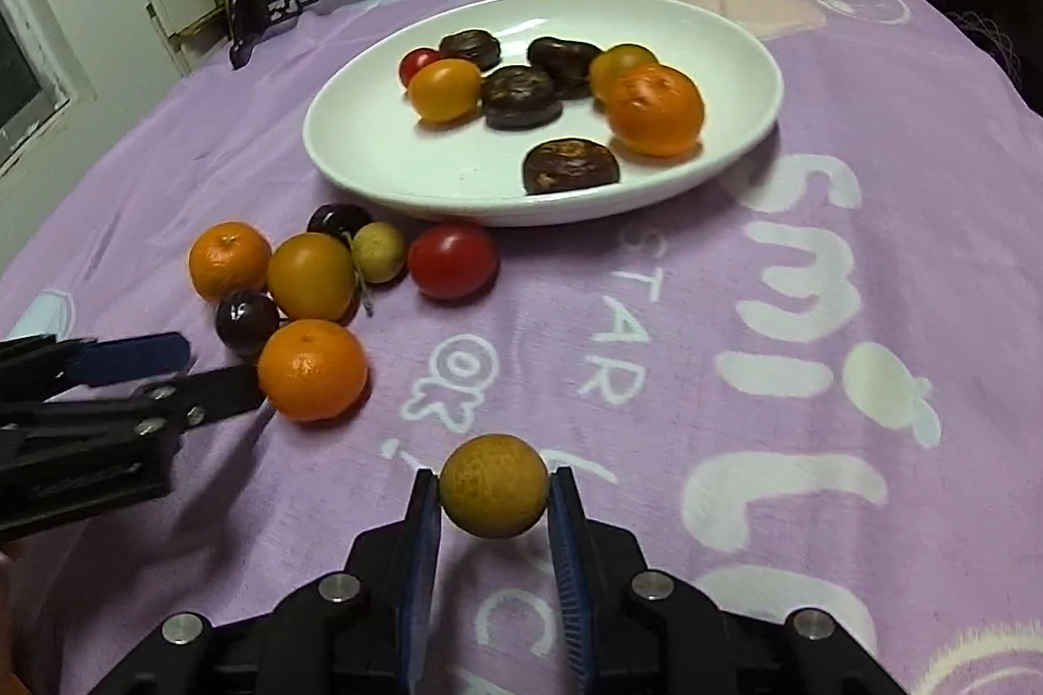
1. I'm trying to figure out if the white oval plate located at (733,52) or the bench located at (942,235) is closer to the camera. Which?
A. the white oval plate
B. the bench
B.
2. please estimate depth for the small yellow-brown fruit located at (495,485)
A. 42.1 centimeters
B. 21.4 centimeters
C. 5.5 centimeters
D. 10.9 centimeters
D.
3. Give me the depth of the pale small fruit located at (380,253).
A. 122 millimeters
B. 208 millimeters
B.
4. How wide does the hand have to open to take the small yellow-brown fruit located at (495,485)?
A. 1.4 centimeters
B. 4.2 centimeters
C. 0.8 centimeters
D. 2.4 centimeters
D.
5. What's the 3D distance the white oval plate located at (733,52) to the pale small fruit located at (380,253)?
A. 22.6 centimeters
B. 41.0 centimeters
A.
